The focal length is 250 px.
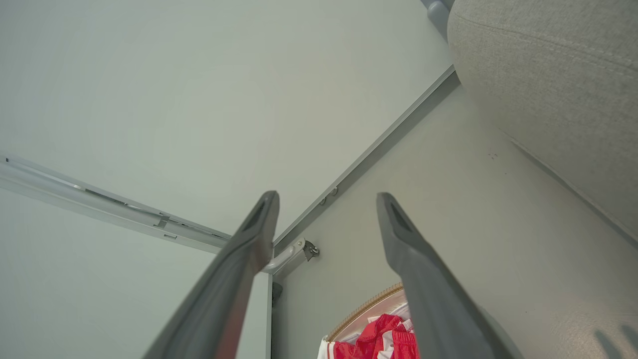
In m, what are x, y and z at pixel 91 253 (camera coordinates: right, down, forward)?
(-0.620, 0.153, 0.640)

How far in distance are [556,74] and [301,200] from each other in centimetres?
80.4

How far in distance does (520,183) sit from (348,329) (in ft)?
1.495

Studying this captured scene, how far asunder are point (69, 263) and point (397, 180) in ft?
3.025

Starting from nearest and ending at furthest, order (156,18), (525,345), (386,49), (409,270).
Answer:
1. (409,270)
2. (525,345)
3. (156,18)
4. (386,49)

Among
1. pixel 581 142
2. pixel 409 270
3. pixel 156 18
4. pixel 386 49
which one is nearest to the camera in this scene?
pixel 409 270

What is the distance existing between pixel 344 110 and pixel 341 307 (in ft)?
1.928

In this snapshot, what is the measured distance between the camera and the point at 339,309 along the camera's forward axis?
2.424 ft

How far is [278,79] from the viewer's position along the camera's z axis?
25.12 inches

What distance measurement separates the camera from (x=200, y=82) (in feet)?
2.011

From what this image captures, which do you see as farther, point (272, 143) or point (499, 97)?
point (272, 143)

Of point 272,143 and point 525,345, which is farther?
point 272,143

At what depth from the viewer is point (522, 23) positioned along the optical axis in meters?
0.224

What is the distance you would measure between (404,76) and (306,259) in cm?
72.7

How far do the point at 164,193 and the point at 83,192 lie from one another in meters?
0.225

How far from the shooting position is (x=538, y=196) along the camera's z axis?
44.4 centimetres

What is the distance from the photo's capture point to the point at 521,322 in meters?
0.393

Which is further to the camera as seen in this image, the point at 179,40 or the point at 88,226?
the point at 88,226

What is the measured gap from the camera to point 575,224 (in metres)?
0.385

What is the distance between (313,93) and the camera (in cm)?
67.4

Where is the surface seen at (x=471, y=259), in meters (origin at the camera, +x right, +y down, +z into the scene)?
(0.315, 0.128, 0.498)

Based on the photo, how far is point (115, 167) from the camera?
0.737m

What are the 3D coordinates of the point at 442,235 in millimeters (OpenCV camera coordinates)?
(290, 89, 571)
